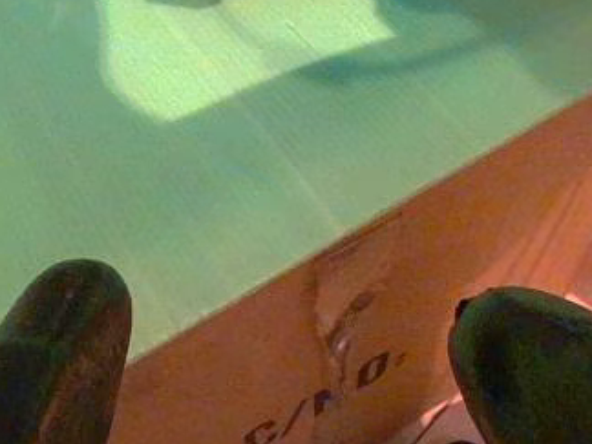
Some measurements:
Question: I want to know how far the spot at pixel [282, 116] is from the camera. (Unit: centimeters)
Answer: Maybe 27.4 cm.

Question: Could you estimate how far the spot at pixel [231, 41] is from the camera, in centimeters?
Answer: Looks like 29.2 cm.

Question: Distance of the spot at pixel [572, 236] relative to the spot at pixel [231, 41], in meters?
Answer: roughly 0.318 m

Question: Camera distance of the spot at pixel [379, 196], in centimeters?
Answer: Around 26.1 cm.

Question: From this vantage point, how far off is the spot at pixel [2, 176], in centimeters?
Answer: Roughly 26.0 cm from the viewpoint.

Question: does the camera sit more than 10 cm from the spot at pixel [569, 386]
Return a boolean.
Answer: false

